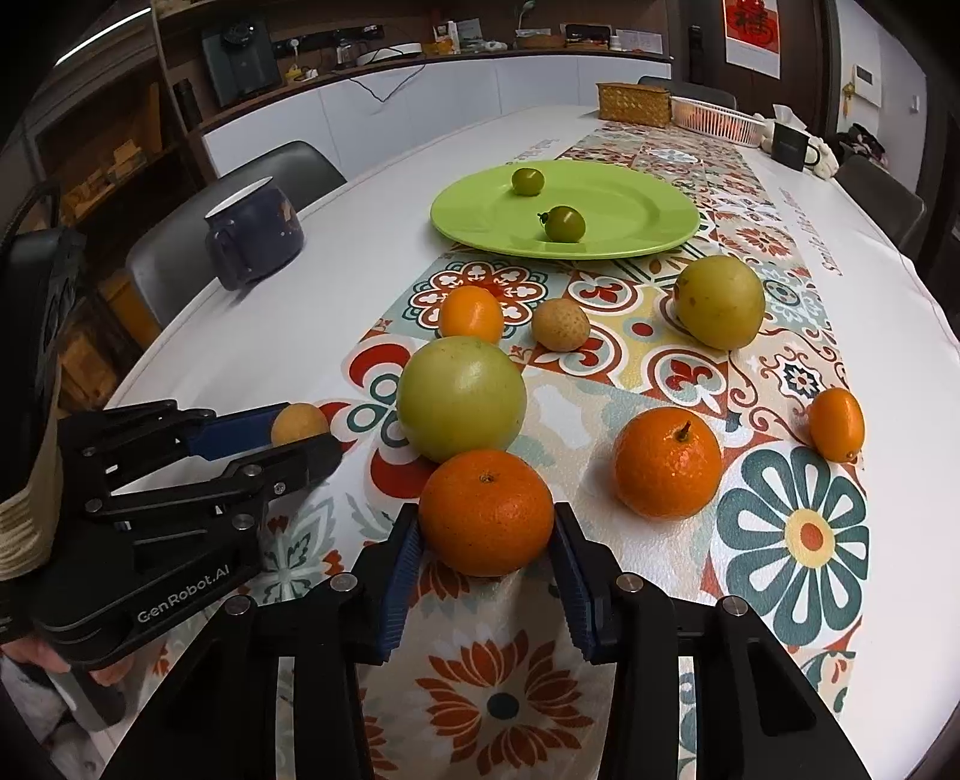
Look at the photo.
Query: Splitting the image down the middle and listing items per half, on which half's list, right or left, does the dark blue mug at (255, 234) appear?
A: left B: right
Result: A: left
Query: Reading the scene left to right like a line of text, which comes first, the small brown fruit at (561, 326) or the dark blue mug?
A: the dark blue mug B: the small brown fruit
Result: A: the dark blue mug
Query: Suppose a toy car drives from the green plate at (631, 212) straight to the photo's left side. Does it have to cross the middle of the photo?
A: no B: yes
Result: B: yes
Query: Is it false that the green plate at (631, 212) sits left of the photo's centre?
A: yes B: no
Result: A: yes
